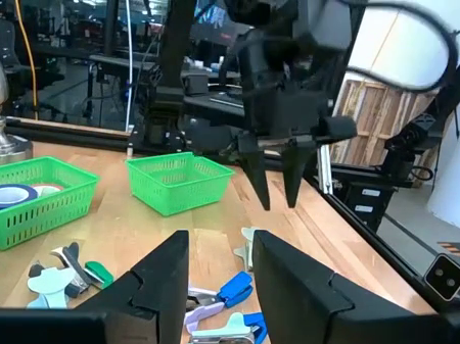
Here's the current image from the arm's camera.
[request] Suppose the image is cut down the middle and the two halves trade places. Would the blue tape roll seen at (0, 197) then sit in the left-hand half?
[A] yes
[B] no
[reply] B
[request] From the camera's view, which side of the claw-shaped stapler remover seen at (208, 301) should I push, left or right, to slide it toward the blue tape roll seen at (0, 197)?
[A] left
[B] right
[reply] B
